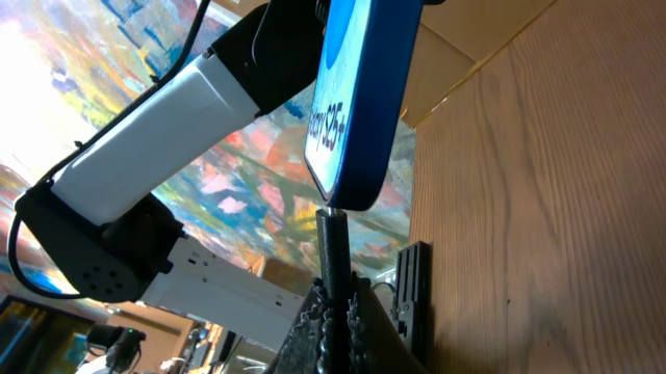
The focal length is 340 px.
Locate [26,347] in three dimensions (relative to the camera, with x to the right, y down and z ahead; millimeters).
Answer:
(-3701, 1983, 4094)

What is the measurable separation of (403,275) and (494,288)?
16.8cm

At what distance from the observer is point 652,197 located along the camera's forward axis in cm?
30.2

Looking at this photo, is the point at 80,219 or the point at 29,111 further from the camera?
the point at 29,111

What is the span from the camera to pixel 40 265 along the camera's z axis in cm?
306.8

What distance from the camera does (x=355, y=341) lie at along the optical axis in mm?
66

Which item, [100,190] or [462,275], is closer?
[100,190]

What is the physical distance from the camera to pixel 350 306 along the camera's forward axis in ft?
0.26

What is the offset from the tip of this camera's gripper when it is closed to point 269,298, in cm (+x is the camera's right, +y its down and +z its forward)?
(-7.1, 9.9, 30.2)

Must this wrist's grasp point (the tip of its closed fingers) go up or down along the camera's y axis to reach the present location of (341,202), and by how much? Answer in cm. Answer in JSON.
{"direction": "up", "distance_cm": 3.2}

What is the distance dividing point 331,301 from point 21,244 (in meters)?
3.56

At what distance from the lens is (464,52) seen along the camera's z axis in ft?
2.17

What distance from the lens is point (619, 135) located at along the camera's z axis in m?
0.35

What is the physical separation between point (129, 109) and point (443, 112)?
0.62m

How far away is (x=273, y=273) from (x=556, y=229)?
1.43 metres

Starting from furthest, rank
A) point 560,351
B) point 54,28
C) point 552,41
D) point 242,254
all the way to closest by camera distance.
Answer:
point 242,254 → point 54,28 → point 552,41 → point 560,351

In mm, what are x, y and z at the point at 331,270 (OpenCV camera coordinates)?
(0, 21, 85)

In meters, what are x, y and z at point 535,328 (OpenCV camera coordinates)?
(0.211, 0.147, 0.343)

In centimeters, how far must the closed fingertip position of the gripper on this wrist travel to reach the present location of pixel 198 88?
19.5

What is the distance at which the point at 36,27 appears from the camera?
33.36 inches

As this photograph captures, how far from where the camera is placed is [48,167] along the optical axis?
141.9cm

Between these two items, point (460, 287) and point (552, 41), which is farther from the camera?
point (552, 41)

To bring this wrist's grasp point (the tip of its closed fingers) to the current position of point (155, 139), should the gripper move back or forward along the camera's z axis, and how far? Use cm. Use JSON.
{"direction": "forward", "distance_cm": 16.1}

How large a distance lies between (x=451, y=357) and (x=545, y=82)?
16.04 inches

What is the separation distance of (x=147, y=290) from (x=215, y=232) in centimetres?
127.2

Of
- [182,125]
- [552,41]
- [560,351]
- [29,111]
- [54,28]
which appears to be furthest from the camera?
[29,111]

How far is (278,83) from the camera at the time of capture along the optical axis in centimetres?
22.4
